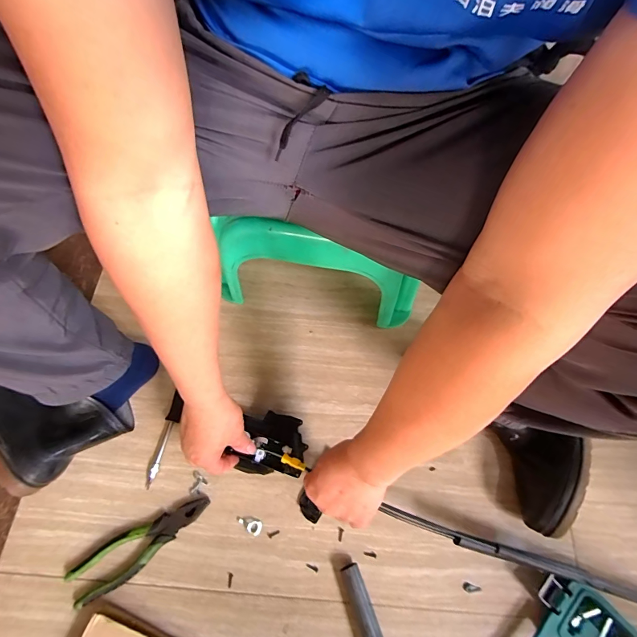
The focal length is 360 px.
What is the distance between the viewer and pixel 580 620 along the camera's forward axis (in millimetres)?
458

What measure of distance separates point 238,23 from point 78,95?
145mm

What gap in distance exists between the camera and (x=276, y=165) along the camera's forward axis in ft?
1.022

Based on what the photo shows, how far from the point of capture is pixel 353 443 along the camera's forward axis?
371 millimetres

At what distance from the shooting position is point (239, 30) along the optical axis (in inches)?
10.70

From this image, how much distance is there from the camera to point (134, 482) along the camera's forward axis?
0.532 metres

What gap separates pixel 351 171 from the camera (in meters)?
0.309

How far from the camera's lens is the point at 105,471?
21.20 inches

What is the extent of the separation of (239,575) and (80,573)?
0.208 meters

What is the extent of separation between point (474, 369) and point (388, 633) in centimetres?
45.2

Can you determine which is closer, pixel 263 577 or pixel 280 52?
pixel 280 52

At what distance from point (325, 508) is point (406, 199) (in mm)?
337

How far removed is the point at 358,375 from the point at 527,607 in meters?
0.382

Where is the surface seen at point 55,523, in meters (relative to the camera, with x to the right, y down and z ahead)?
(-0.375, 0.292, 0.508)

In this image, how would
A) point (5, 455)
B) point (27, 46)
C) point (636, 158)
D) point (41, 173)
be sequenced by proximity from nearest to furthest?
1. point (636, 158)
2. point (27, 46)
3. point (41, 173)
4. point (5, 455)

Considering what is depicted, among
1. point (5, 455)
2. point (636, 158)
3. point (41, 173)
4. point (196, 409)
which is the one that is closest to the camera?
point (636, 158)

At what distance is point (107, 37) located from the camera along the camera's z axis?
180mm

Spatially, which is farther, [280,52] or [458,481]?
[458,481]

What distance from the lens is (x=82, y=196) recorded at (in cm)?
25.2

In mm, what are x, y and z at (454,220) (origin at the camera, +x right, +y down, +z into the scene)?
(107, -77, 280)

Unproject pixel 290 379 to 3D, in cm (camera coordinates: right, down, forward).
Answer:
(-4.7, 10.2, 59.6)

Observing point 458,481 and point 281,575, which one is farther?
point 458,481

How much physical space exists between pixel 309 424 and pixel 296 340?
144 millimetres
